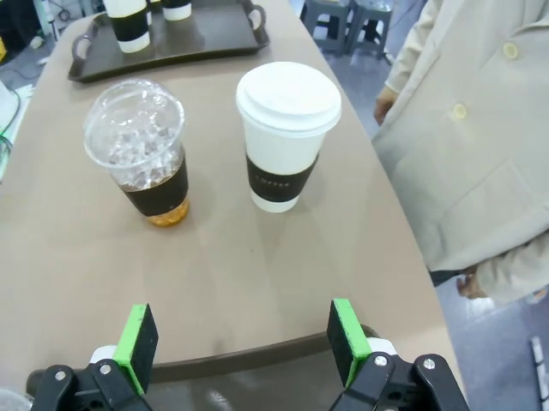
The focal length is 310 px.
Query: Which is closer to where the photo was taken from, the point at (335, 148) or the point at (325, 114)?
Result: The point at (325, 114).
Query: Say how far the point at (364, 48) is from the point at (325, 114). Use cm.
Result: Approximately 199.7cm.
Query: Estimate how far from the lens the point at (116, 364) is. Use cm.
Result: Approximately 8.2cm.
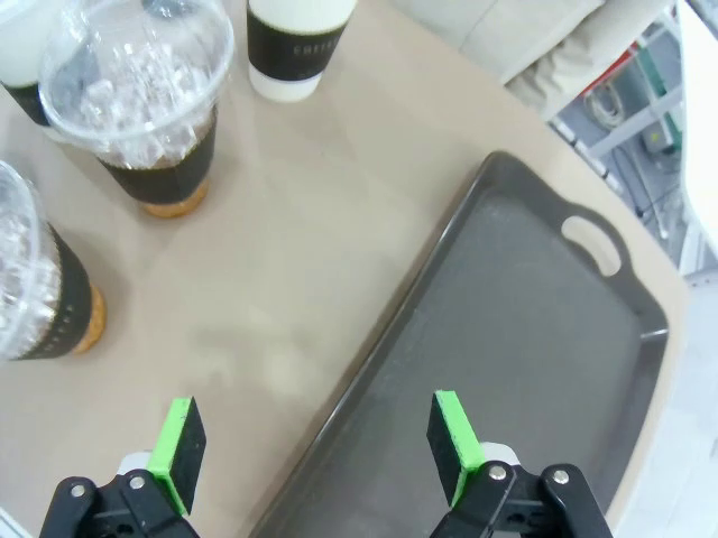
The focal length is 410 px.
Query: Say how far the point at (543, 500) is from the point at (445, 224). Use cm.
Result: Approximately 23.0cm.
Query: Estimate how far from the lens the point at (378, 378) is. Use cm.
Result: Approximately 26.8cm.
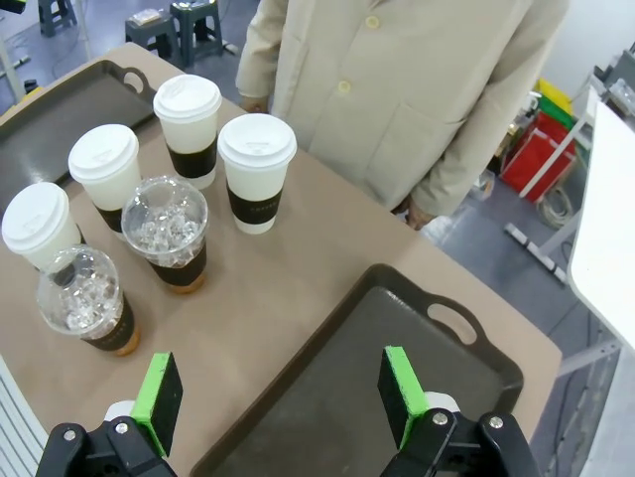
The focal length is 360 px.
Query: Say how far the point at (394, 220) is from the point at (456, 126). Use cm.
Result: Approximately 16.3cm.
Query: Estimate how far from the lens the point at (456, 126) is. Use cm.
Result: Approximately 45.4cm.
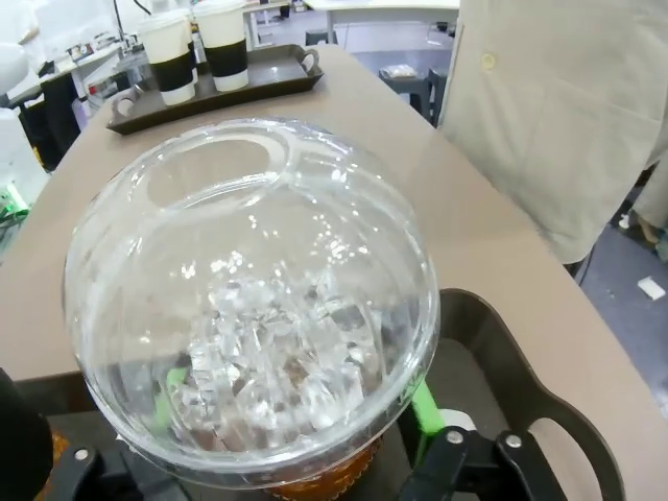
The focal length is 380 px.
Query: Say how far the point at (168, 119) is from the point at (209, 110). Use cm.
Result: Approximately 7.0cm.
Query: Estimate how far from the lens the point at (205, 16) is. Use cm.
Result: Approximately 49.1cm.
